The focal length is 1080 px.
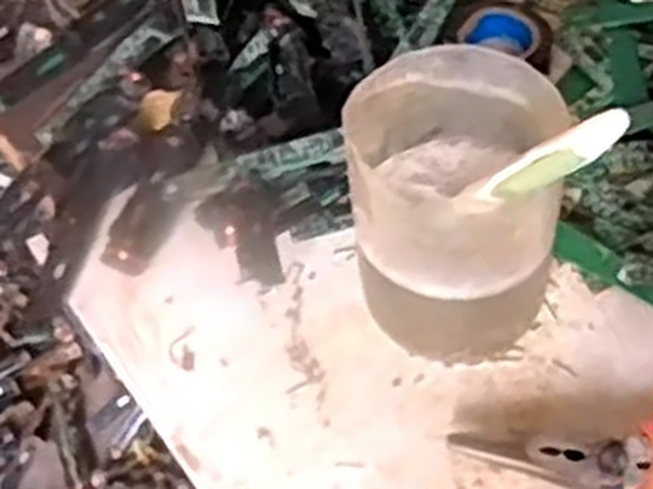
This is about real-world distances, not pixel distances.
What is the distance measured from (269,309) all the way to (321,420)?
0.174ft

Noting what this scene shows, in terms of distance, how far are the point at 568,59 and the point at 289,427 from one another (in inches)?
8.86

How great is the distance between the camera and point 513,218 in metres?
0.340

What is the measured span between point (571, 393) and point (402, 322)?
70mm

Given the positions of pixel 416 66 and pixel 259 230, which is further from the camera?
pixel 259 230

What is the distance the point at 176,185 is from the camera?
0.434m

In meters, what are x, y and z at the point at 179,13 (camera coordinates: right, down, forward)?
(-0.066, -0.105, 0.498)

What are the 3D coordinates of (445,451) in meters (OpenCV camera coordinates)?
(0.044, 0.076, 0.394)

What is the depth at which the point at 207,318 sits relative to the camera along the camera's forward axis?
434 mm

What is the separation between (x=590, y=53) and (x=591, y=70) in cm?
1.0

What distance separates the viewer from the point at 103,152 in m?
0.483

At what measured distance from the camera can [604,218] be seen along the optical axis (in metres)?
0.451

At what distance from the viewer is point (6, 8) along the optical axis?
46.24 inches

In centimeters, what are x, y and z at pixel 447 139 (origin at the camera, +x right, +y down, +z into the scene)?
(4.7, -4.1, 41.3)

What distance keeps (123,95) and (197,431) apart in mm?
174

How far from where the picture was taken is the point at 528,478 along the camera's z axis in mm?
383

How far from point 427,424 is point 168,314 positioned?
4.41 inches

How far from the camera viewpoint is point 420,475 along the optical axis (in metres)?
0.388

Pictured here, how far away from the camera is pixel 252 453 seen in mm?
399
